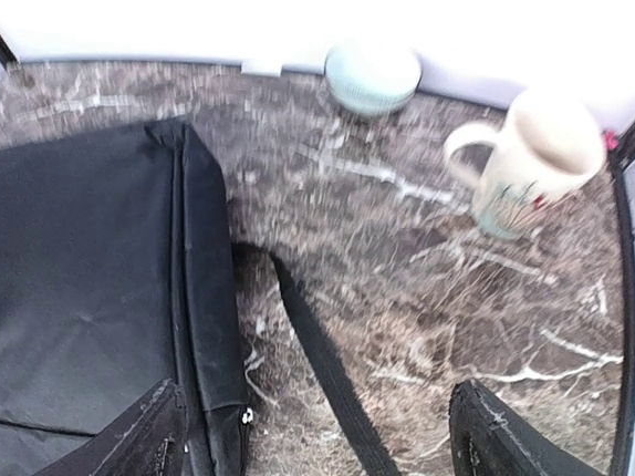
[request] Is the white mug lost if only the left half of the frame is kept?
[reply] Yes.
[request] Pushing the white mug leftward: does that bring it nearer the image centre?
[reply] Yes.
